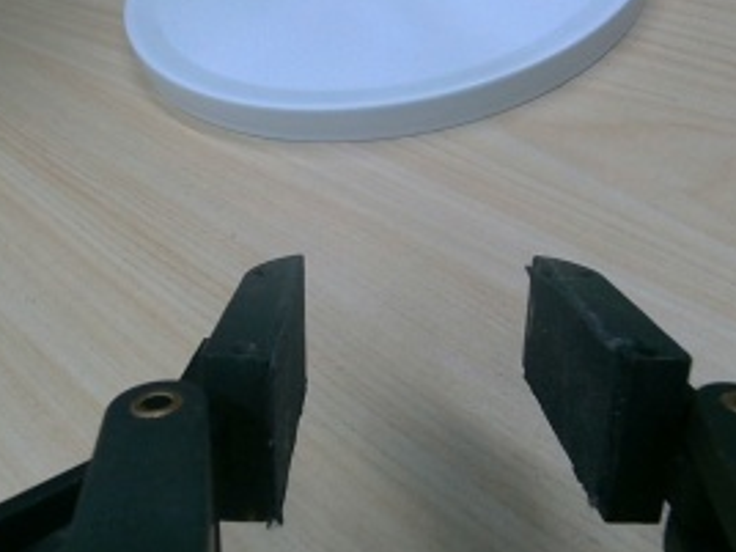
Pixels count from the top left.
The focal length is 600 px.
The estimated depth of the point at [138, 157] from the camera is 0.197 m.
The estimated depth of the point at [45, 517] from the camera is 0.064 m.
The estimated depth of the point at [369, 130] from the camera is 0.183 m.
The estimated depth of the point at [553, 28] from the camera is 0.188 m.
